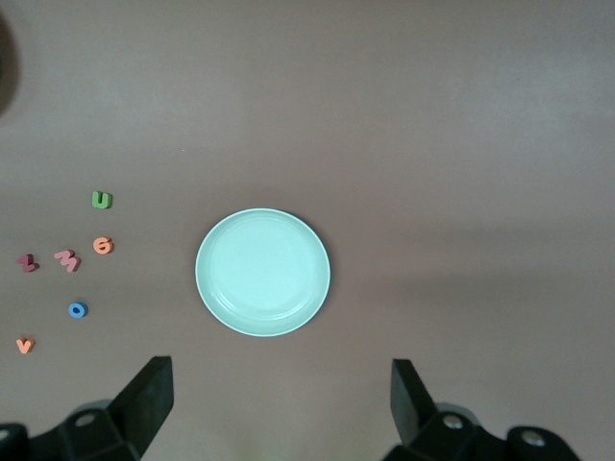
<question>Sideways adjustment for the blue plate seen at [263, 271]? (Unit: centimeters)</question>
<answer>Left 5.6cm.</answer>
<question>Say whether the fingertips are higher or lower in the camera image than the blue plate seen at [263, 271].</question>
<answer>Lower.</answer>
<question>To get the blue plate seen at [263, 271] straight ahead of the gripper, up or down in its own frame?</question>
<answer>Down.</answer>
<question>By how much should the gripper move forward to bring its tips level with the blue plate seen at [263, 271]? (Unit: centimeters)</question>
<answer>40.3cm.</answer>
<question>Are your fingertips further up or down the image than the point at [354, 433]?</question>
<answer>Up.</answer>
